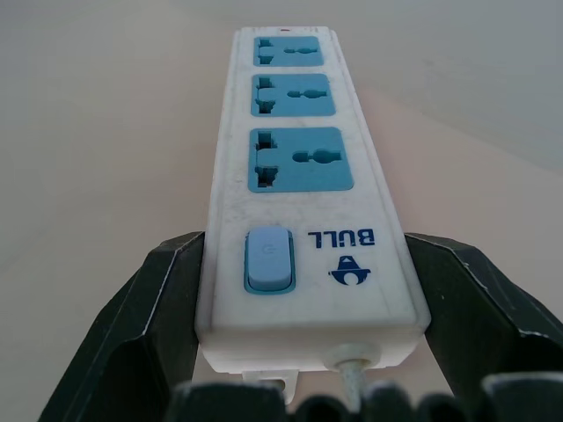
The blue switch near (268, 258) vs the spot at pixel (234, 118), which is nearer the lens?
That would be the blue switch near (268, 258).
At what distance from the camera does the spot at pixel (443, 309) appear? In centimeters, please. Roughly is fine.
It's roughly 8 centimetres from the lens.
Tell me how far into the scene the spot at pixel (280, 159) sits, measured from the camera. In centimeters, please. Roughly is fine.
11 centimetres or so.
